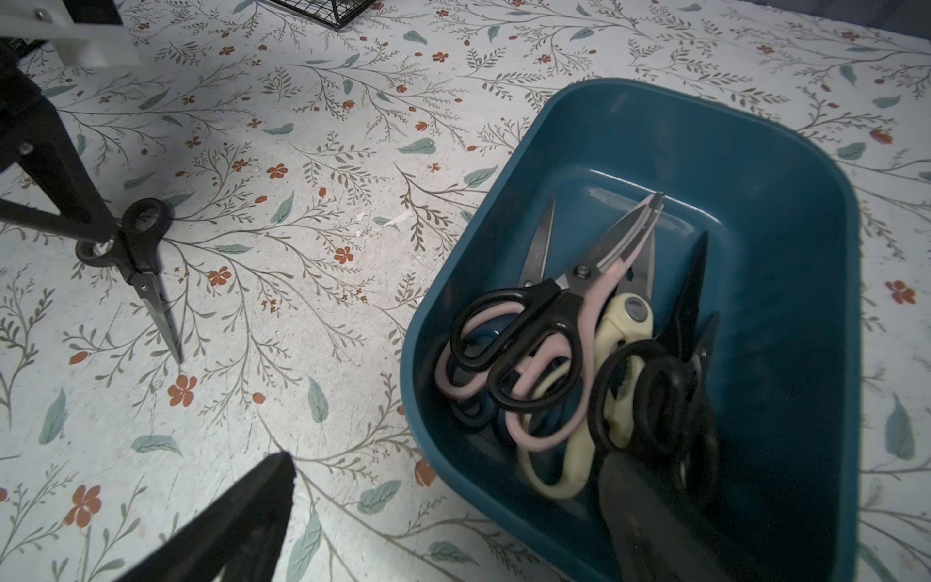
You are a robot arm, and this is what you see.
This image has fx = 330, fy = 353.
**Question:** What's the sideways correction so the jaws line up with the black-handled scissors seen at (147, 217)? I need it in millimeters. Roughly is fine. Tell me briefly.
**Answer:** 245 mm to the left or so.

**Question:** What's the sideways correction so the jaws line up with the dark teal storage box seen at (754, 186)? I need it in millimeters. Roughly is fine. Tell me briefly.
**Answer:** 194 mm to the right or so.

**Question:** Suppose you drive the end effector forward by 200 mm. Would you still come up short of the dark teal storage box? Answer yes or no.
**Answer:** No.

**Question:** how far up or down should you move the gripper, in its own frame, to line up on the black-handled scissors seen at (147, 217)? I need it in millimeters. Roughly is fine. Tell me briefly.
**Answer:** Move 17 mm up.

**Question:** How far does the hand have to reach forward to get level with the black-handled scissors seen at (147, 217)? I need it in millimeters. Roughly is fine. Tell me briefly.
**Answer:** Still 190 mm.

